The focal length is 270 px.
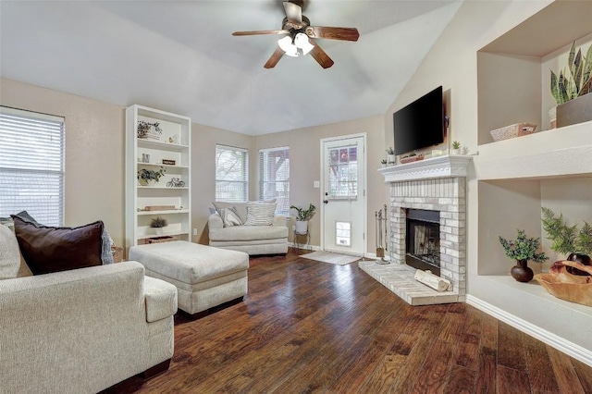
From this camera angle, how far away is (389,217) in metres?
4.16

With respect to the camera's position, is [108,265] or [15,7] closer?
[108,265]

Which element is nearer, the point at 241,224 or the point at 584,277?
the point at 584,277

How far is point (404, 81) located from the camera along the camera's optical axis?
3789 mm

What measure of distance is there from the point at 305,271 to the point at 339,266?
1.88 ft

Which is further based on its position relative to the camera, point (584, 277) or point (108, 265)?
point (584, 277)

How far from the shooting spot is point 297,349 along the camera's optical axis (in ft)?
6.08

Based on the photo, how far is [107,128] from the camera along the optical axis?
3.84 meters

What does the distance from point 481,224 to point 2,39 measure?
16.7ft

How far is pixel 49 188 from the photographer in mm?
3379

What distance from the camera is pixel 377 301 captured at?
2701 millimetres

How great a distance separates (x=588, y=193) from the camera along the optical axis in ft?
7.51

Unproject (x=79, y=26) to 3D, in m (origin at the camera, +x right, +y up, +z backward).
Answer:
(-2.26, 1.78, -2.80)

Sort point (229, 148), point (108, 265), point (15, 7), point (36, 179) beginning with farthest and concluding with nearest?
point (229, 148) → point (36, 179) → point (15, 7) → point (108, 265)

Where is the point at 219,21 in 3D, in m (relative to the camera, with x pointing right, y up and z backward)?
(-0.85, 1.94, -2.97)

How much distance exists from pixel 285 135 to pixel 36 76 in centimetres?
373

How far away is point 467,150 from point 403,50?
155 cm

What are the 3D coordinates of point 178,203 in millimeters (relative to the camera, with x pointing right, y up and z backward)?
(-2053, -105, -4676)

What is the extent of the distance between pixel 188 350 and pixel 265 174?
440cm

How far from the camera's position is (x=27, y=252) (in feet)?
4.50

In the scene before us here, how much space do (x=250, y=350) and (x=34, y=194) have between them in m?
3.38

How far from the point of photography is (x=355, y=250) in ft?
15.5

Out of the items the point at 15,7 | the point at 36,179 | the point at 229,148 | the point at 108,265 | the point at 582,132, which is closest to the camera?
the point at 108,265
